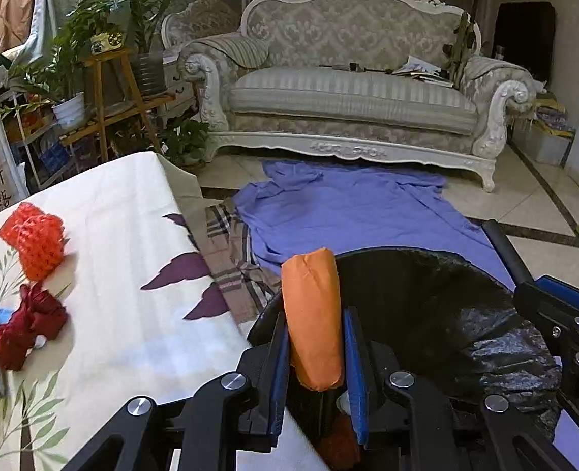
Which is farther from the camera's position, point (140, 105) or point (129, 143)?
point (129, 143)

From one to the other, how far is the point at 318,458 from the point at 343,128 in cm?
151.5

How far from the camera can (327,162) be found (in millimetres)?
1629

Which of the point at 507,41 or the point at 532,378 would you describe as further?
the point at 507,41

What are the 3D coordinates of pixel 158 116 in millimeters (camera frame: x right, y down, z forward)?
(-1005, -900, 2105)

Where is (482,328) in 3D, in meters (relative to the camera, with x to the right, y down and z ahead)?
(0.196, 0.095, 0.265)

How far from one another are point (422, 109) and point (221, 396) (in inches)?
59.08

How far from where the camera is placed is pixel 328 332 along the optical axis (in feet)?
0.335

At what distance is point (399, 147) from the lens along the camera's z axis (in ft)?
4.730

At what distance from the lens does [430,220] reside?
4.038 feet

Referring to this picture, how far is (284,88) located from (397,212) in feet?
2.606

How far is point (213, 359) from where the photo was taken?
0.494ft

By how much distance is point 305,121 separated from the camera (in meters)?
1.493

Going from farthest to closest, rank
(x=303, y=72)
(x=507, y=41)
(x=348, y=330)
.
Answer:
(x=507, y=41)
(x=303, y=72)
(x=348, y=330)

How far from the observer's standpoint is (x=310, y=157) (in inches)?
65.61

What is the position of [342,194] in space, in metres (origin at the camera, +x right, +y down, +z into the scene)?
(0.238, -0.187, 1.393)

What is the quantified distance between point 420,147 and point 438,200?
29.0cm

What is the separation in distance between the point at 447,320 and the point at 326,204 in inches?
41.61

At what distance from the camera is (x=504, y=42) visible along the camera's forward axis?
245.5cm

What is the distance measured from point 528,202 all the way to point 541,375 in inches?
64.79

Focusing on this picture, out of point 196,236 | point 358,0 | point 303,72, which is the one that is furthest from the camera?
point 358,0

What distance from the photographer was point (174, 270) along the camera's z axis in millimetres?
202

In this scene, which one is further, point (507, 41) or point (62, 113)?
point (507, 41)
